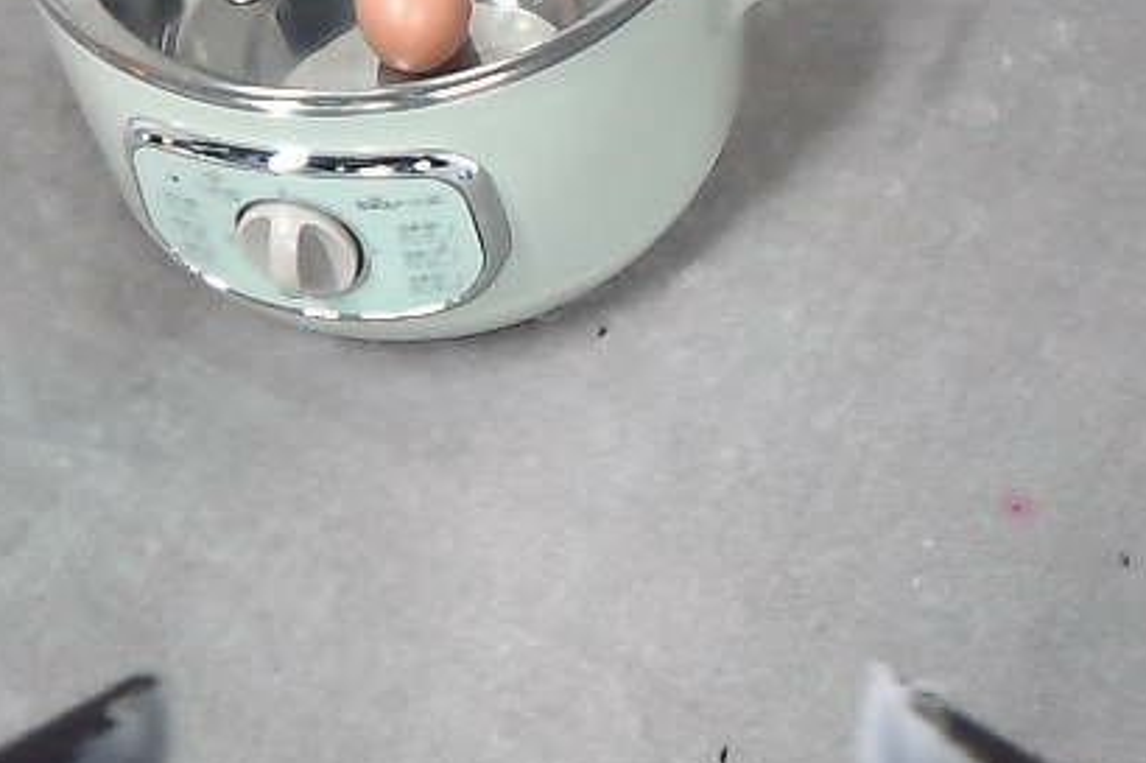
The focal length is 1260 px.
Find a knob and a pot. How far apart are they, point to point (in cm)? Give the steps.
Knob: at (300, 244), depth ≈ 38.2 cm
Pot: at (342, 194), depth ≈ 37.2 cm
Difference across the image ≈ 1.9 cm
Depth difference = 38.2 − 37.2 = 1.0 cm
Distance = √(difference across the image² + depth difference²) = √(1.9² + 1.0²) = 2.1 cm
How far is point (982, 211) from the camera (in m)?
0.484
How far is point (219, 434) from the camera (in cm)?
46.3
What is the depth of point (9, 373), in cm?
48.2
